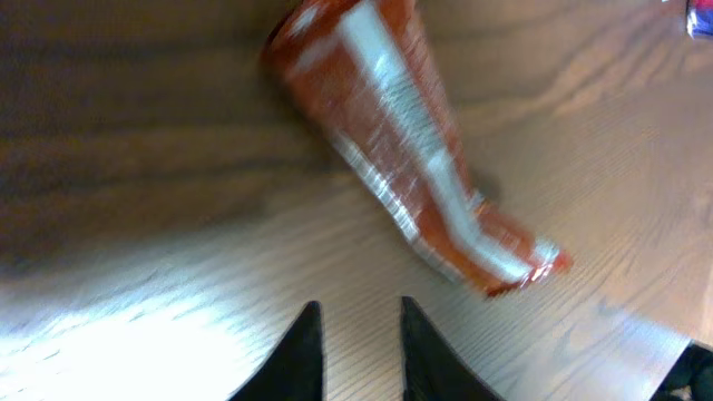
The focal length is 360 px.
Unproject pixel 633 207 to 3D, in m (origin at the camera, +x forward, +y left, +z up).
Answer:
(0.331, -0.259, -0.008)

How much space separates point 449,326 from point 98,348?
0.16 meters

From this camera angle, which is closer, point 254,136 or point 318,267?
point 254,136

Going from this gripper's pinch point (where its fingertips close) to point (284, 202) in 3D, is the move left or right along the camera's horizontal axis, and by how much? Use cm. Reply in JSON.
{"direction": "left", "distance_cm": 2.4}

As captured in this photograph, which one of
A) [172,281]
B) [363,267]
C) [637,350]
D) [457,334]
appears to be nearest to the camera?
[172,281]

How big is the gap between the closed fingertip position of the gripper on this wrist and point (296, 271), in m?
0.05

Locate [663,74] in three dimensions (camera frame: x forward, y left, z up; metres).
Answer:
(0.317, -0.275, 0.111)

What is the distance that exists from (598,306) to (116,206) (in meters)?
0.38

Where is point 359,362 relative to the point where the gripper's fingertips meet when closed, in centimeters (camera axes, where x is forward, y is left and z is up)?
(7.0, -0.3, -4.0)

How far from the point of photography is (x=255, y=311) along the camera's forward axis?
13.1cm

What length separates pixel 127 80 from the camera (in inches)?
3.82

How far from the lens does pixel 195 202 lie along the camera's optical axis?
0.11 metres

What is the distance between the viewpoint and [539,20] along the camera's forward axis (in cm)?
19.9

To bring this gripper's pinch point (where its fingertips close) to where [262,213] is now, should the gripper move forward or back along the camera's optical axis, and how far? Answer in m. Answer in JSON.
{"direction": "forward", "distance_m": 0.031}

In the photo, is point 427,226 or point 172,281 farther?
point 427,226

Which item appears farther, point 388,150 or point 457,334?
point 457,334

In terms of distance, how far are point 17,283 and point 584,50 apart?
0.30 meters

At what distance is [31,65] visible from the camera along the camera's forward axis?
3.38 inches

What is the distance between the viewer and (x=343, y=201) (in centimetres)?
14.5

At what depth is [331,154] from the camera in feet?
0.45

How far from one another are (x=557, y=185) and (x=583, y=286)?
0.11m

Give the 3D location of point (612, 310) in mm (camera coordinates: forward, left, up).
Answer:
(347, -251, -108)

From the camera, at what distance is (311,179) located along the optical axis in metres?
0.14

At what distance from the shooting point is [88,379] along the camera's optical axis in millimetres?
104

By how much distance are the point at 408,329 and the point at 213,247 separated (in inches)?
2.78

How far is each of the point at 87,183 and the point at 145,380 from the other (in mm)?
64

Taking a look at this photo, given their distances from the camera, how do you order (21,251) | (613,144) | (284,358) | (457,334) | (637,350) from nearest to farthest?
1. (284,358)
2. (21,251)
3. (457,334)
4. (613,144)
5. (637,350)
